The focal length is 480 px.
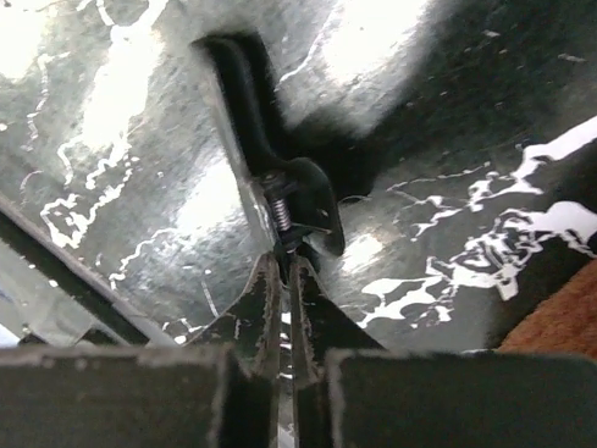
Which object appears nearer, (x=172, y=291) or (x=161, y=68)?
(x=161, y=68)

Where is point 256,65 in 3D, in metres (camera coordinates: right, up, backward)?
(-0.012, 0.046, -0.138)

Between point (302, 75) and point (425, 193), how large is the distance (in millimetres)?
50

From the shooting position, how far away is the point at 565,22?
10.0cm

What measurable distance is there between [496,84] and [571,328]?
0.065 m

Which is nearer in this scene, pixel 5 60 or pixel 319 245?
pixel 319 245

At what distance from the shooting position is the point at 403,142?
13.4cm

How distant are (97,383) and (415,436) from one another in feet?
0.071

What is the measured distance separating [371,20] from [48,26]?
0.375 ft

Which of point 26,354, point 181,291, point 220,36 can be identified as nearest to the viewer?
point 26,354

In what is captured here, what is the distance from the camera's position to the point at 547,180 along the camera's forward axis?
12.4 cm

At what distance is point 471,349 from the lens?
0.176 meters

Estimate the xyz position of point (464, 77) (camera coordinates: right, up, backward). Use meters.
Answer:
(0.041, 0.036, -0.116)

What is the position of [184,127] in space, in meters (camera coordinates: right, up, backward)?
(-0.039, 0.033, -0.164)

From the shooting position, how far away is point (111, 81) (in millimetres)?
164

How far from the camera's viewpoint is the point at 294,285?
11.8 centimetres

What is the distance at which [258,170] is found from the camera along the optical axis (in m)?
0.140

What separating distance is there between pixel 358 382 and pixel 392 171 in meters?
0.114

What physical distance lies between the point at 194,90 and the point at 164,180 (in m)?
0.047

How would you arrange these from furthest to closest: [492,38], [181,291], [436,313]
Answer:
[181,291]
[436,313]
[492,38]

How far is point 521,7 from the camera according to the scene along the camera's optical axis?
10.2 cm

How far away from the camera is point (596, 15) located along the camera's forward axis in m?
0.097

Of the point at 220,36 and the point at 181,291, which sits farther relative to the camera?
the point at 181,291
